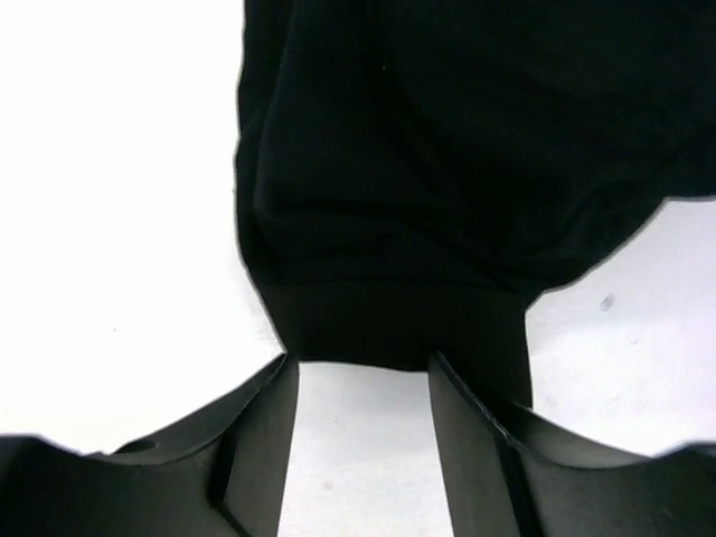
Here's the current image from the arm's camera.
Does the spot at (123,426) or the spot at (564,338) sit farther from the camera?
spot at (123,426)
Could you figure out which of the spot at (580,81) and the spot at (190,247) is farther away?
spot at (190,247)
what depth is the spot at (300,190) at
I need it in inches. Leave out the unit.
5.2
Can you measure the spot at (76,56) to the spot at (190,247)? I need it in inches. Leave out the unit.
2.8
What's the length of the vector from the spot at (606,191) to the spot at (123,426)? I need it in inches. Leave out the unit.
8.2
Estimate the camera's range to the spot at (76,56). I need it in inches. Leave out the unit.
5.6
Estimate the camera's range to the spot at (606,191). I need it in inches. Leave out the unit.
5.2
